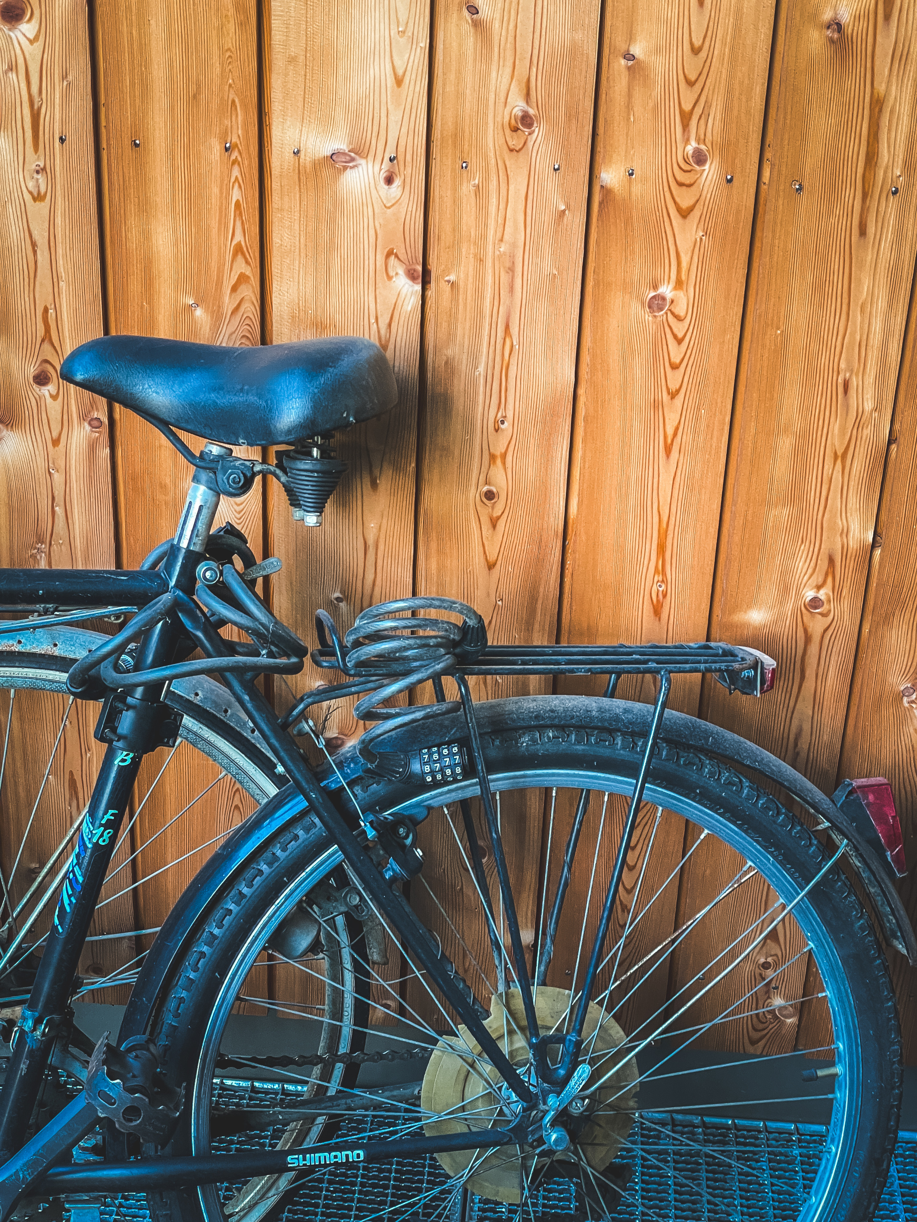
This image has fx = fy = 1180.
Q: In this image, which is closer: the spot at pixel (x=397, y=456) or the pedal?
A: pedal
Q: How much distance separates the camera from the spoke seen at (x=627, y=922) (centimetres)? Number only.
A: 117.3
Q: Estimate the camera's range to the black bicycle saddle. I need it in centimetres. Number only.
A: 92.2
Q: How far is the spot at pixel (x=750, y=308) away from the spoke seen at (x=627, y=922) (centimetres)? Number only.
A: 59.9
Q: How much is the distance from the black bicycle saddle seen at (x=238, y=384) to the pedal seen at (x=133, y=1089) (centimetres)? Number only.
A: 57.0
Q: Need depth of the spot at pixel (x=692, y=3) from the camera. I need it in centimetres. Number only.
A: 102.0
Q: distance the spot at pixel (x=692, y=3) and the spot at pixel (x=397, y=456)
I need it in centimetres. Number only.
A: 46.7
